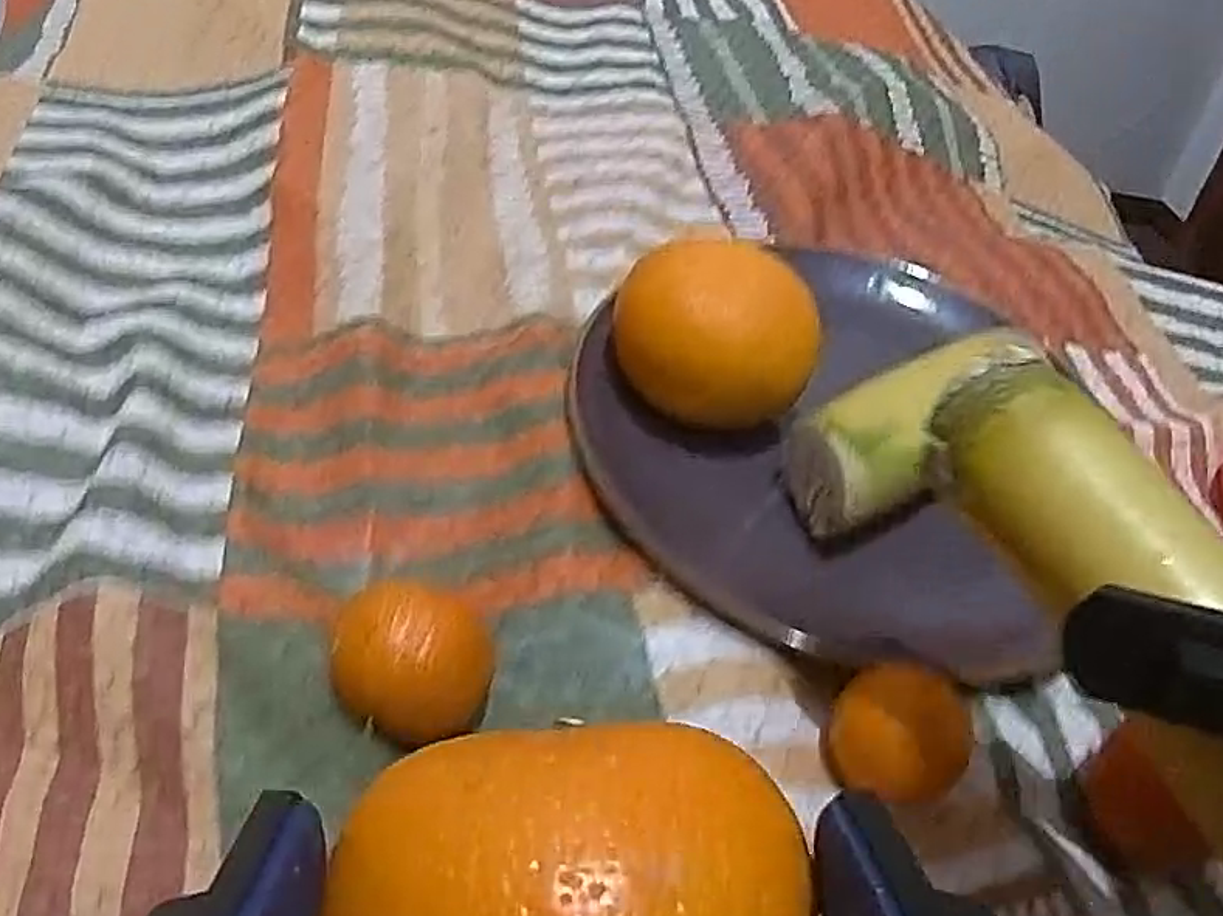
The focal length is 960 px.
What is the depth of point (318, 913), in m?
0.111
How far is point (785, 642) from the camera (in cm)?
24.1
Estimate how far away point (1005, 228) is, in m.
0.474
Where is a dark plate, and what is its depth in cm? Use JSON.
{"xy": [921, 588], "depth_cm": 26.7}
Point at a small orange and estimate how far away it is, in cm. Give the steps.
Pixel: (413, 650)
Opposite edges: (330, 636), (489, 689)
Size in the image = √((489 − 330)² + (689 − 636)²) = 168 px
True size ≈ 3.8 cm
Depth = focal length × true size / size in the image = 960 × 3.8 / 168 = 21.7 cm
